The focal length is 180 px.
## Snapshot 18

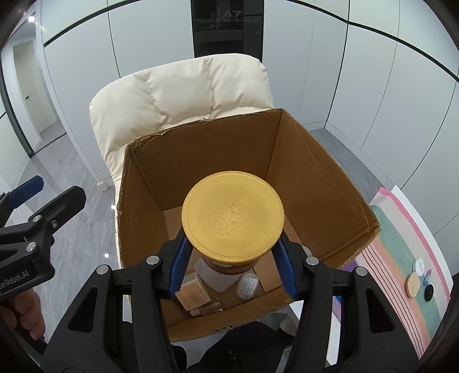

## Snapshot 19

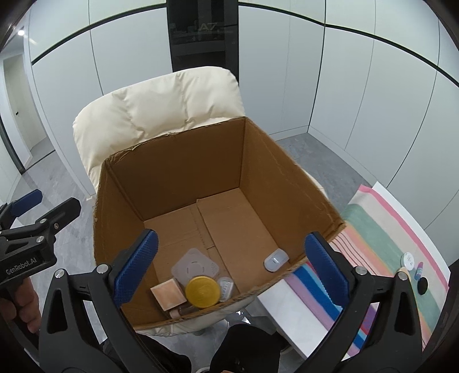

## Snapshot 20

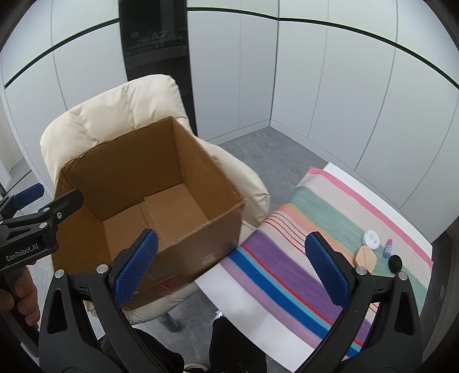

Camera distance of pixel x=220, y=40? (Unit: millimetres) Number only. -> 847
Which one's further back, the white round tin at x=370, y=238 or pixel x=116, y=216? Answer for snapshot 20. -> pixel x=116, y=216
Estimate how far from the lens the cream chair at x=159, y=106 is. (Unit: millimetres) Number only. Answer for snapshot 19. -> 439
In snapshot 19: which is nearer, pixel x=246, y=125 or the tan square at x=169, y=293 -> tan square at x=169, y=293
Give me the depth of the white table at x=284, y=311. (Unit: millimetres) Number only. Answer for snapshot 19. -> 244
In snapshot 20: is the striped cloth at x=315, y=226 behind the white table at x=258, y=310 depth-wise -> Yes
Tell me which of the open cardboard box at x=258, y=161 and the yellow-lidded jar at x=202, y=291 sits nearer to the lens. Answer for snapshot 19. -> yellow-lidded jar
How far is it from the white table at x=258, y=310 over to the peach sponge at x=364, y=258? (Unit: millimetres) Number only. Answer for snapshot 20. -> 261
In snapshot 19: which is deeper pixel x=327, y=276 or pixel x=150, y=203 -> pixel x=150, y=203
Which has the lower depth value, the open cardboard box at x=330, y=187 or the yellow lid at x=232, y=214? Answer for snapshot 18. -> yellow lid
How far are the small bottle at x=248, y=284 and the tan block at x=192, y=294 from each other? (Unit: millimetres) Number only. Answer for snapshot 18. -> 108
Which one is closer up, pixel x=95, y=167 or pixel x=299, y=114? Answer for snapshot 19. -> pixel x=95, y=167
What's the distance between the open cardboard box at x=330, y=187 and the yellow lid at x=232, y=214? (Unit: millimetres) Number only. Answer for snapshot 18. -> 223
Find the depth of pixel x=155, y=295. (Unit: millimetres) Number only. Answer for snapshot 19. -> 256
